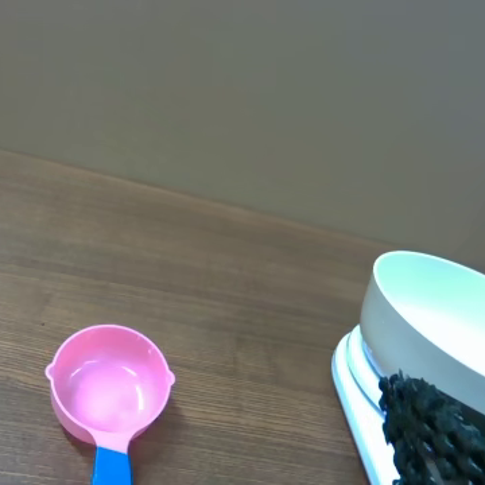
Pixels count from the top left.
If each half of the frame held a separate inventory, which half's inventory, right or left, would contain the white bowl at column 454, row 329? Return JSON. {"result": "right"}
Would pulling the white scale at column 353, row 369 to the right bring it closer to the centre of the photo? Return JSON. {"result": "no"}
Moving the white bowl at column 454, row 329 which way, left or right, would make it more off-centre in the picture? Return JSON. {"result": "right"}
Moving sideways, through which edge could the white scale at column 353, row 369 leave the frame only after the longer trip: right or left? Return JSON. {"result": "left"}
